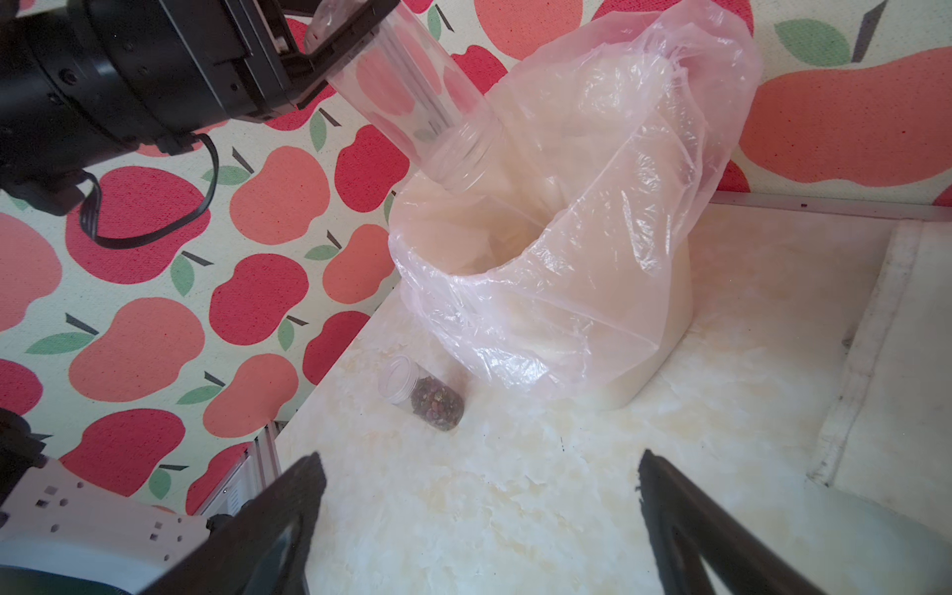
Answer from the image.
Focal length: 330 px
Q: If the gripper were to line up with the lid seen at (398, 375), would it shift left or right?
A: Left.
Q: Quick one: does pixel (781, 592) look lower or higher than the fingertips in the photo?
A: Lower.
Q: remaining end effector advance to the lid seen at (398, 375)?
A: About 264 mm.
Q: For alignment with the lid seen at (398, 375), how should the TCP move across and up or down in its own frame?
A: Left 103 mm and down 190 mm.
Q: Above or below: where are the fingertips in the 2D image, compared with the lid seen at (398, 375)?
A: Below.
